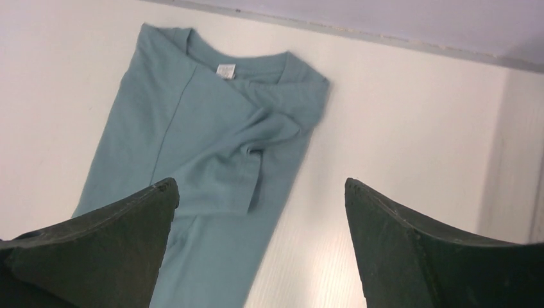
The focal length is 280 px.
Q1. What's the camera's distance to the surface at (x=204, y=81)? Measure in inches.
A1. That's 14.7 inches.

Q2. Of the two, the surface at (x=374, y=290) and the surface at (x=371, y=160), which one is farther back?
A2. Farther: the surface at (x=371, y=160)

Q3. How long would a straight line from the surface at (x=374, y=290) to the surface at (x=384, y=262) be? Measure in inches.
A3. It's about 0.7 inches.

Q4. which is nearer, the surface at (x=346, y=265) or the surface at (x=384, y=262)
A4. The surface at (x=384, y=262) is in front.

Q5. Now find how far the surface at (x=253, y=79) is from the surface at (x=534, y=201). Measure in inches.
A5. Estimated: 14.1 inches.

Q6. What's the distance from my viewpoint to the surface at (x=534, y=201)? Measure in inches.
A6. That's 12.0 inches.

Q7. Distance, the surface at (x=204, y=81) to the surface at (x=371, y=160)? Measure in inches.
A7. ~9.5 inches

